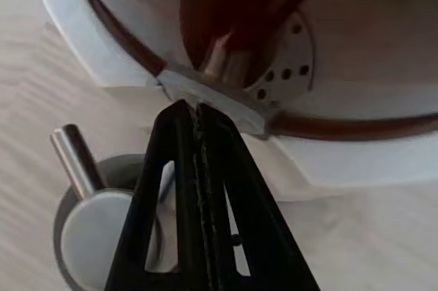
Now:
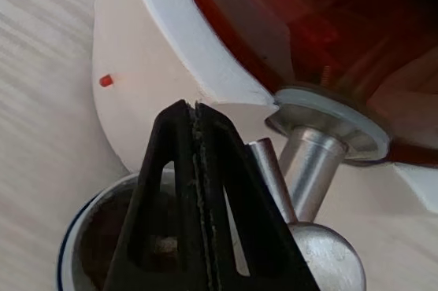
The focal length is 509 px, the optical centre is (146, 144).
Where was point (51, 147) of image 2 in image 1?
[97, 133]
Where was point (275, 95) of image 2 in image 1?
[151, 79]
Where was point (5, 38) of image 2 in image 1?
[57, 36]
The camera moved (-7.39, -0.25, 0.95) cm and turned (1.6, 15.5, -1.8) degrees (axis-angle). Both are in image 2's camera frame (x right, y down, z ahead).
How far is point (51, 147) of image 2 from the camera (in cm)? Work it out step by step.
In image 1: (97, 133)
Lens distortion: small
Corrected for the turn = (97, 133) rotated by (-1.6, -15.5, 1.8) degrees = (-49, 143)
Shift in x = -49 - 51 = -100 px
Pixels from centre = -49 - 146 = -195 px
Depth = (focal length · move right - pixels from centre · move ahead) / shift = (509 · (-7.39) - (-195) · 0.95) / (-100) = (-3761.51 - (-185.25)) / (-100) = -3576.26 / (-100) = 35.8 cm
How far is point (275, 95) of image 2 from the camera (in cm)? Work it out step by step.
In image 1: (151, 79)
Lens distortion: small
Corrected for the turn = (151, 79) rotated by (-1.6, -15.5, 1.8) degrees = (12, 89)
Shift in x = 12 - 275 = -263 px
Pixels from centre = 12 - 146 = -134 px
Depth = (focal length · move right - pixels from centre · move ahead) / shift = (509 · (-7.39) - (-134) · 0.95) / (-263) = (-3761.51 - (-127.3)) / (-263) = -3634.21 / (-263) = 13.8 cm
